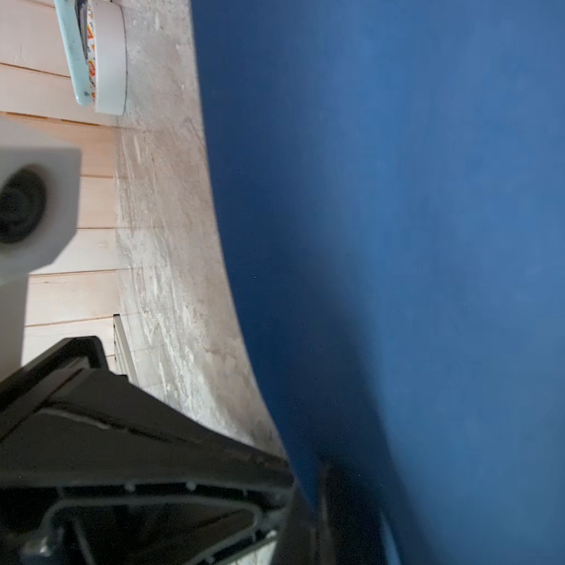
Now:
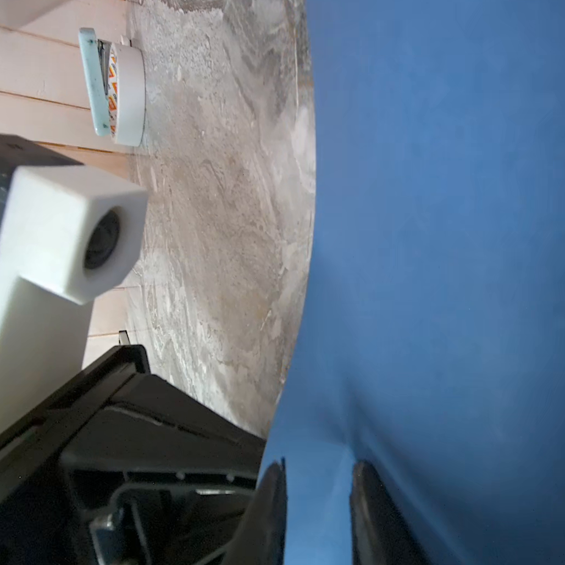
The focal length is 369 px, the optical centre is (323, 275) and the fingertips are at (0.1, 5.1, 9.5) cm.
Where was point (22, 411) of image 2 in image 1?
out of view
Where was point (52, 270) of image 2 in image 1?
out of view
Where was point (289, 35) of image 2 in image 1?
out of view
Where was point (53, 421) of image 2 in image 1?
out of view
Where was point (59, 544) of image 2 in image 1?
out of view
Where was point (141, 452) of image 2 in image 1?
[80, 462]
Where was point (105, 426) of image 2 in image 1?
[36, 434]
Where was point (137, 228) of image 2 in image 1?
[69, 193]
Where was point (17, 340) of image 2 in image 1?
out of view
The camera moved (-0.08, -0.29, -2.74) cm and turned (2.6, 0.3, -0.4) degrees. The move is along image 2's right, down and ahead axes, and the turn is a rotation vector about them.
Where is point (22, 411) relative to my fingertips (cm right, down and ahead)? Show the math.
In image 1: out of view, so can't triangulate
Estimated depth ≈ 11.2 cm
Right of the camera ≈ -9.1 cm
Down from the camera ≈ 3.9 cm
From the fingertips = (right, down, depth) - fingertips = (-9.1, 3.9, 11.2) - (0.1, 5.1, 9.5) = (-9.2, -1.2, 1.7) cm
Would the fingertips close on that exact spot? no
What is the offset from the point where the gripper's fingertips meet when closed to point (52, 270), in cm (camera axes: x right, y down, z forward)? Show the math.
In image 1: out of view, so can't triangulate
Estimated depth ≈ 9.2 cm
Right of the camera = (x - centre x) * depth / focal length = (52 - 323) * 9.2 / 369 = -6.8 cm
Down from the camera = (y - centre y) * depth / focal length = (270 - 275) * 9.2 / 369 = -0.1 cm
From the fingertips = (right, down, depth) - fingertips = (-6.8, -0.1, 9.2) - (0.1, 5.1, 9.5) = (-6.9, -5.2, -0.3) cm
Would the fingertips close on that exact spot? no
